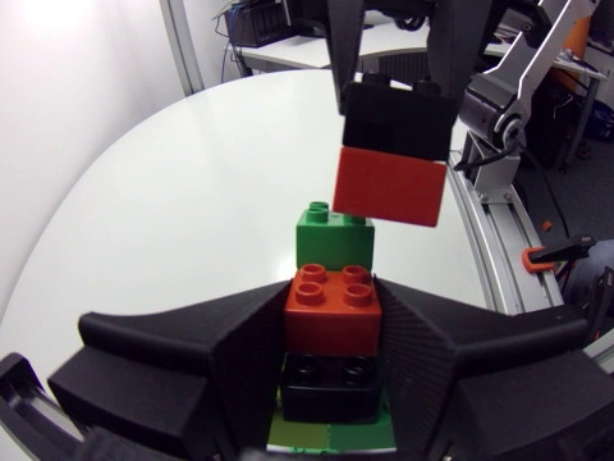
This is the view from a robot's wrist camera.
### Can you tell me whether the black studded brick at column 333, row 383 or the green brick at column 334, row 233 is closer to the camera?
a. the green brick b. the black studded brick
b

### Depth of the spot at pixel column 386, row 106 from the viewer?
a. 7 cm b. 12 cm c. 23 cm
a

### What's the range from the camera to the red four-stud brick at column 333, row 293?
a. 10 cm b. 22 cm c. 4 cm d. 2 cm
a

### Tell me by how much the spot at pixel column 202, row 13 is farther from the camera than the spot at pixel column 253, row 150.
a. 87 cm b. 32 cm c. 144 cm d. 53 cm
d

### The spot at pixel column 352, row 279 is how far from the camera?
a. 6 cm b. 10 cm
b

